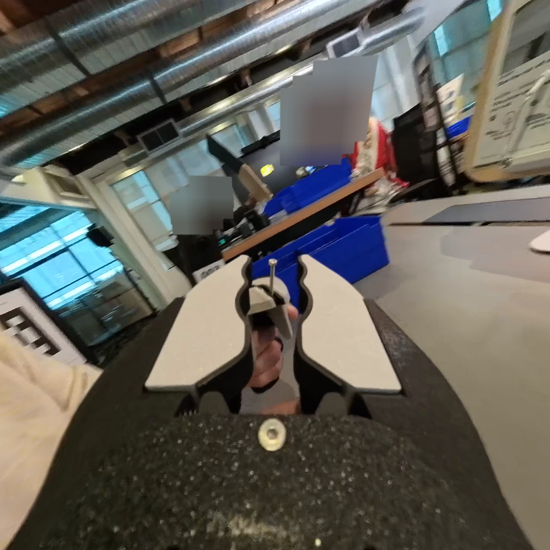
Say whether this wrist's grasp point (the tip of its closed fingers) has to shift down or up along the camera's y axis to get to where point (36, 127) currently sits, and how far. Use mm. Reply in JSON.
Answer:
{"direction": "up", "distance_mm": 1612}

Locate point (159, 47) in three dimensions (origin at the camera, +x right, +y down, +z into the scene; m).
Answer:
(-1.331, -2.628, 2.664)

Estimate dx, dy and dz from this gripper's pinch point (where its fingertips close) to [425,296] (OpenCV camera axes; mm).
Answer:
(223, 41, 197)

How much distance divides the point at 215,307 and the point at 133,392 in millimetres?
36

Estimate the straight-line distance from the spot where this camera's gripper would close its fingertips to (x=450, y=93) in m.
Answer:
3.914

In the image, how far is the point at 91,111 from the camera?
2.618m

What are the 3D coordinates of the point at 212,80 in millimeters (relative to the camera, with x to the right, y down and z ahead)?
(-826, -2589, 3074)

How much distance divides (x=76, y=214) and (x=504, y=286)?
18.180 feet

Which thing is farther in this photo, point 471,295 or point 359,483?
point 471,295

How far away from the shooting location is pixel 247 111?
4448 millimetres

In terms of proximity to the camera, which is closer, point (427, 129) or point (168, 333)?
point (168, 333)

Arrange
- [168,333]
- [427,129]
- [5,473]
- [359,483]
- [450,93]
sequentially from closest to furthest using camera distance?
[359,483], [168,333], [5,473], [427,129], [450,93]

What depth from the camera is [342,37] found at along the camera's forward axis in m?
4.030

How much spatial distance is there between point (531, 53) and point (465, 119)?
9.499 feet

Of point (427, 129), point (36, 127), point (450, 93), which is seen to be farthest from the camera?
point (450, 93)

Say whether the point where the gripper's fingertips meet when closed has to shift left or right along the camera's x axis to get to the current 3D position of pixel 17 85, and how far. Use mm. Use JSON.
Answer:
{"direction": "left", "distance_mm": 2195}

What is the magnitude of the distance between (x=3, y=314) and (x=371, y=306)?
2.806ft

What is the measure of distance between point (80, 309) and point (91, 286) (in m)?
0.449

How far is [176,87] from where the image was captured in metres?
2.828

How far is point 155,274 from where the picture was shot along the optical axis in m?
4.740

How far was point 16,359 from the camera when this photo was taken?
12.12 inches

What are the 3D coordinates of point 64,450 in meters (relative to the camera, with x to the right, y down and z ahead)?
(-0.045, 0.038, 0.050)

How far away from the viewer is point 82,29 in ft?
6.059

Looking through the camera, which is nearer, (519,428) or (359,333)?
(359,333)

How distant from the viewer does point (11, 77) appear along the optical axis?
6.229 ft

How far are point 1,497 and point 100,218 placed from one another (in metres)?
5.232

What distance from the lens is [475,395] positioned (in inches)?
7.77
